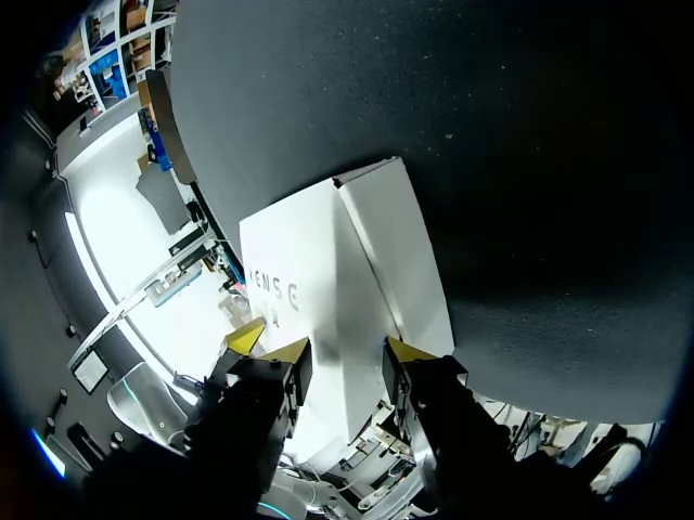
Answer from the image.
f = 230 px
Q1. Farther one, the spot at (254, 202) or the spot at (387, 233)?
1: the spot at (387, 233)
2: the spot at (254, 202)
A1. 2: the spot at (254, 202)

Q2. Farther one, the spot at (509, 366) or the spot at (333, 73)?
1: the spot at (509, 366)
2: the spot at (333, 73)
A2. 1: the spot at (509, 366)

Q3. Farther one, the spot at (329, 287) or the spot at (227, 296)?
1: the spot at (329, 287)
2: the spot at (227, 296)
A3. 2: the spot at (227, 296)

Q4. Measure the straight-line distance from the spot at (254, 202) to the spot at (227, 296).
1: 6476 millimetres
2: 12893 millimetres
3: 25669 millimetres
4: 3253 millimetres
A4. 4: 3253 millimetres

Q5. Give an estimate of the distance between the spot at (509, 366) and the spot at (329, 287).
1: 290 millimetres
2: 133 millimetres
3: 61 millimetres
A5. 2: 133 millimetres

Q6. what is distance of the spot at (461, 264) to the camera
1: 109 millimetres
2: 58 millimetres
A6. 1: 109 millimetres

